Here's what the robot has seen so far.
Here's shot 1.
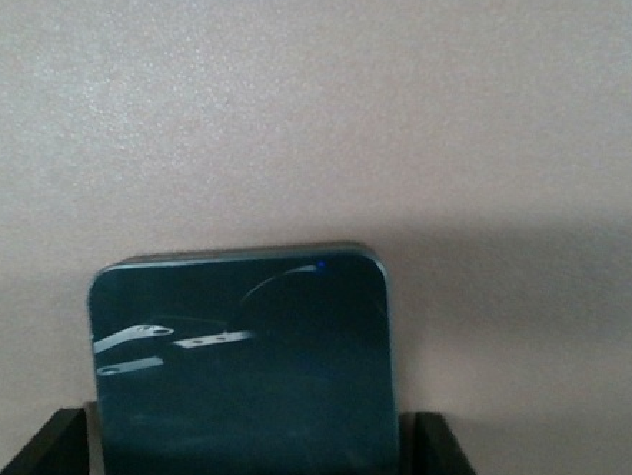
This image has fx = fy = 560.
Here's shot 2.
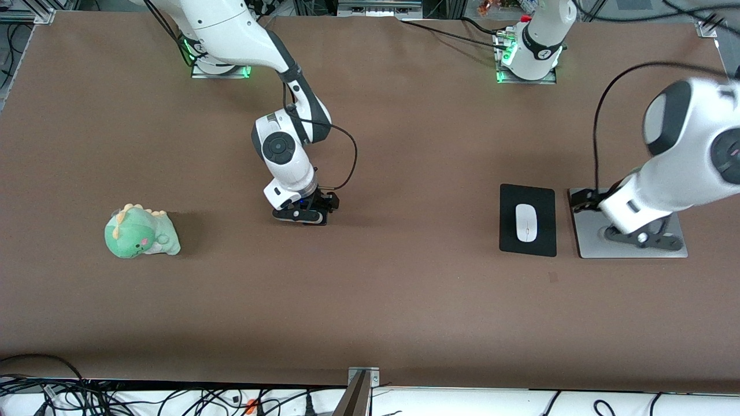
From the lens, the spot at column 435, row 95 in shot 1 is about 5.4 inches away.
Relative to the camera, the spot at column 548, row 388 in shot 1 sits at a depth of 5.7 inches.
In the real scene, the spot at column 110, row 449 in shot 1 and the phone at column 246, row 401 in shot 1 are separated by 1.4 inches, point to point.
